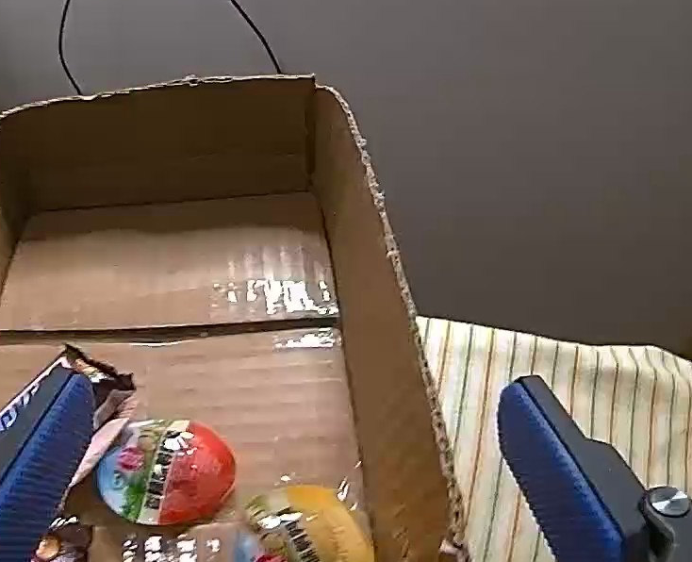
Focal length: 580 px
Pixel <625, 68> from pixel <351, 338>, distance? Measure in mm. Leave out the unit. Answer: 369
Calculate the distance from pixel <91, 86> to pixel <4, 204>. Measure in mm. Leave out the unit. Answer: 358
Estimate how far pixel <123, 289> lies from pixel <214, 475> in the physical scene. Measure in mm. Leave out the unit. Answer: 101
